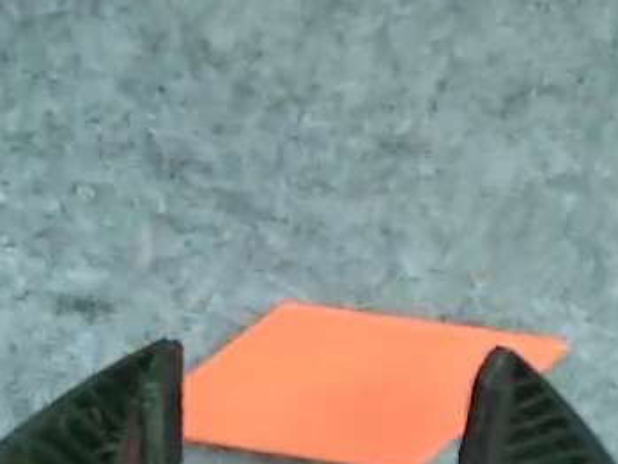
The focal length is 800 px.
Operator: Where along the depth axis is pixel <216, 38>, counting from the camera?
a. 15 centimeters
b. 30 centimeters
c. 61 centimeters
d. 7 centimeters
Robot: a.
Operator: Where along the depth axis is pixel <85, 248>, counting from the camera?
a. 7 centimeters
b. 20 centimeters
c. 14 centimeters
d. 10 centimeters
Robot: c.
Operator: Where along the depth axis is pixel <190, 94>, counting from the camera?
a. 22 centimeters
b. 10 centimeters
c. 7 centimeters
d. 15 centimeters
Robot: d.
Operator: Where along the depth axis is pixel <548, 50>, counting from the camera?
a. 9 centimeters
b. 3 centimeters
c. 5 centimeters
d. 15 centimeters
Robot: d.
Operator: Where along the depth axis is pixel <146, 41>, counting from the camera?
a. 7 centimeters
b. 15 centimeters
Robot: b.
Operator: Where along the depth axis is pixel <601, 142>, counting from the camera?
a. 9 centimeters
b. 5 centimeters
c. 3 centimeters
d. 15 centimeters
Robot: d.
Operator: Find the depth of pixel <9, 280>.
a. 25 centimeters
b. 14 centimeters
Robot: b.
Operator: How far are pixel <548, 50> and pixel <85, 248> from each other?
a. 6 centimeters
b. 9 centimeters
Robot: b.
